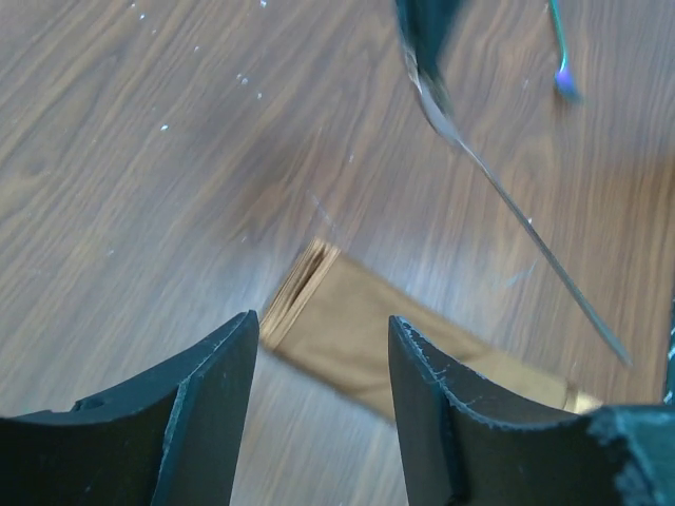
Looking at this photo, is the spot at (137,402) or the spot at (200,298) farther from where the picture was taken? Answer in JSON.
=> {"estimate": "spot at (200,298)"}
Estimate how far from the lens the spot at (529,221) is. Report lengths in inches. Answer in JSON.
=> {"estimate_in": 15.0}
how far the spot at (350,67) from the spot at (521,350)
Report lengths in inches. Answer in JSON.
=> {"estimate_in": 11.8}
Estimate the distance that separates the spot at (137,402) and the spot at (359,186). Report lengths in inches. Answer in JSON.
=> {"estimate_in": 11.7}
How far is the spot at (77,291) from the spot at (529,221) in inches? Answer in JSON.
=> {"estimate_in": 14.8}
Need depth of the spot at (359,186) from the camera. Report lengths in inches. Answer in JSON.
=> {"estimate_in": 13.9}
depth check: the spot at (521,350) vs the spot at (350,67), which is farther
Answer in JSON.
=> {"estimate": "spot at (350,67)"}
